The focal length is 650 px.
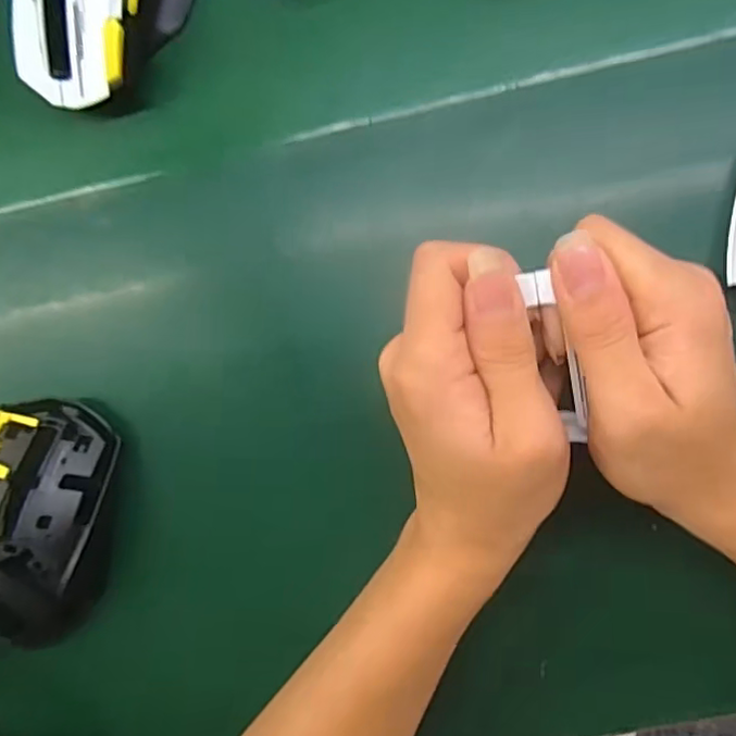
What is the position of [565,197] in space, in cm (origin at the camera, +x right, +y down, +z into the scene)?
(11.6, -9.9, 36.0)

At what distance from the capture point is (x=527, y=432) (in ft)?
0.668

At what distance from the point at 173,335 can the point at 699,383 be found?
253 millimetres

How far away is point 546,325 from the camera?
22.0 cm

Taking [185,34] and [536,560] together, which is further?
[185,34]

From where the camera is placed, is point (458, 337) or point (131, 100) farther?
point (131, 100)

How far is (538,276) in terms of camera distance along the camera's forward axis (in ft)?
0.697

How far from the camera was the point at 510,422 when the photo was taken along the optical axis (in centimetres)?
20.8

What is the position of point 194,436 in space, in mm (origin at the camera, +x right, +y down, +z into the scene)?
(-88, 35, 361)

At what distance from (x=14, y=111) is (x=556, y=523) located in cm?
34.0

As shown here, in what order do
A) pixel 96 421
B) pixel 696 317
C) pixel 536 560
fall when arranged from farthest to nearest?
pixel 96 421 → pixel 536 560 → pixel 696 317

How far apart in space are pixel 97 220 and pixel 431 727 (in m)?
0.284

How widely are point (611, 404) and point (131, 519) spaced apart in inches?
9.76

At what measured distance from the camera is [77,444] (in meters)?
0.325

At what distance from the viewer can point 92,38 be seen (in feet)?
1.045

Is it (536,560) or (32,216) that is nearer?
(536,560)

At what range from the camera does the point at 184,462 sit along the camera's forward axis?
1.182 ft

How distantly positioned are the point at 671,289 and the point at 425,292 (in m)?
0.079

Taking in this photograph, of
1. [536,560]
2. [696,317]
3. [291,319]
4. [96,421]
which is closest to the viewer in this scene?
[696,317]

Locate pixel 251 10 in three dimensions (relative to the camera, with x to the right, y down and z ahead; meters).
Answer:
(-0.055, -0.181, 0.336)

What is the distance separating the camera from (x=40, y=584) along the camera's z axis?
31.9cm

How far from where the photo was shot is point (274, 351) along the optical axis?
379mm
